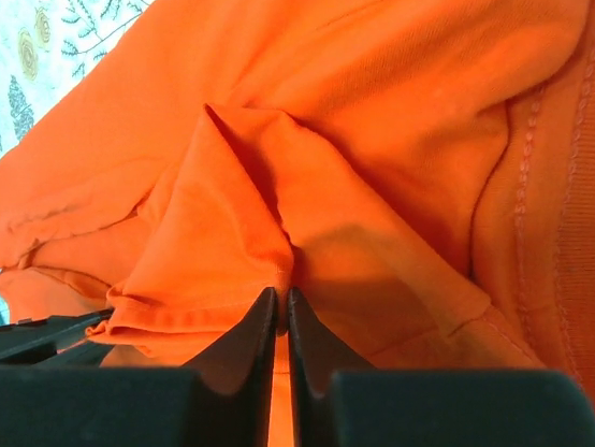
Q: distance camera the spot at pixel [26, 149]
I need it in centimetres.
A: 31.8 centimeters
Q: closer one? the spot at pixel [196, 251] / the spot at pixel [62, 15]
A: the spot at pixel [196, 251]
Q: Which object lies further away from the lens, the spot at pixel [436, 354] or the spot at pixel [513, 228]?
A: the spot at pixel [436, 354]
